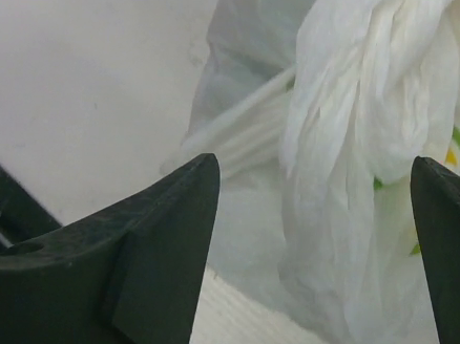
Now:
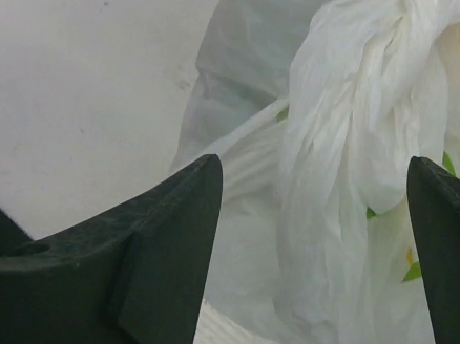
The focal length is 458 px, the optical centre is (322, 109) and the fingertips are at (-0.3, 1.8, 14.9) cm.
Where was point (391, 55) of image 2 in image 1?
[400, 21]
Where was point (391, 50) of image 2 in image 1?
[400, 17]
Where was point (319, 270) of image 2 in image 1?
[325, 241]
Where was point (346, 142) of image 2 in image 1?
[352, 110]
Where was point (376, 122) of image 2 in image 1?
[384, 89]
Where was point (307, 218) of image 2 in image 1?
[312, 189]
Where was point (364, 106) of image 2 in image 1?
[372, 73]
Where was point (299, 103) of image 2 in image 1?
[306, 69]
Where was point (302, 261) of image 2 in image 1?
[308, 232]
